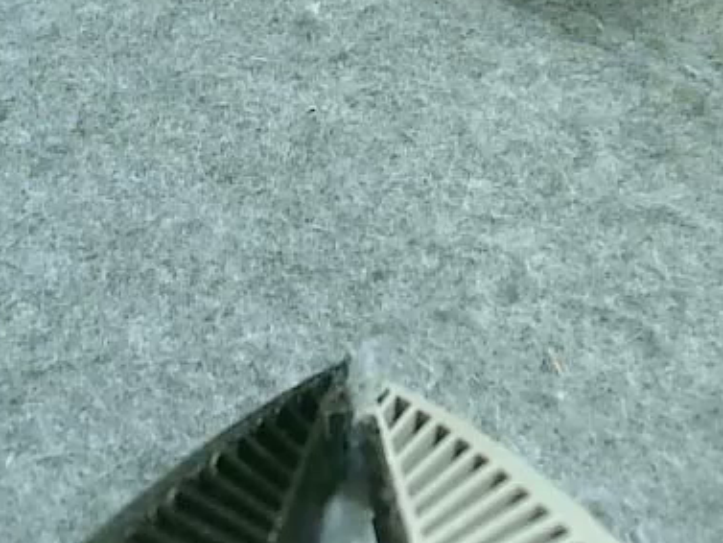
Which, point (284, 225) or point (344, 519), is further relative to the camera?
point (284, 225)

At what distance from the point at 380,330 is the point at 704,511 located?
6.8 cm

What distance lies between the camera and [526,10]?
199 millimetres

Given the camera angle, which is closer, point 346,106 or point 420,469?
point 420,469

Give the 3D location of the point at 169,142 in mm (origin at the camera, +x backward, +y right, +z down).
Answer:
(-197, -43, -29)

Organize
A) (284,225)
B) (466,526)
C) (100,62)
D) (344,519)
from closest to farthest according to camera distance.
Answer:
(466,526)
(344,519)
(284,225)
(100,62)

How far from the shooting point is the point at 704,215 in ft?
0.570

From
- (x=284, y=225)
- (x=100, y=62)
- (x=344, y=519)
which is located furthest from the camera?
(x=100, y=62)

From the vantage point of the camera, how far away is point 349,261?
18.0 centimetres

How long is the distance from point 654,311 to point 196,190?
0.327 ft

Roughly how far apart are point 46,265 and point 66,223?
1.0cm

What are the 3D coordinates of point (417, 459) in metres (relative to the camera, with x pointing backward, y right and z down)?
(-0.109, 0.007, 0.024)

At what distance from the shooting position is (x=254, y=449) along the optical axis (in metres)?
0.115

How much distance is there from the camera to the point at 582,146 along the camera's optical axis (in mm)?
183

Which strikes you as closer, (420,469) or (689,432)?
(420,469)

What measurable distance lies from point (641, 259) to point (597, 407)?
1.26 inches

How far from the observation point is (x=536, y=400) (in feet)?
0.538

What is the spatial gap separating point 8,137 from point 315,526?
0.132m

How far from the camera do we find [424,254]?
0.585 feet

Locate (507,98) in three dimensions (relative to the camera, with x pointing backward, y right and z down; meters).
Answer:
(-0.190, 0.032, -0.038)

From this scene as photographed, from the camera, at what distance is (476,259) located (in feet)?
0.579

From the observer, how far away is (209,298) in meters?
0.181

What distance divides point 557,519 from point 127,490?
10.1cm
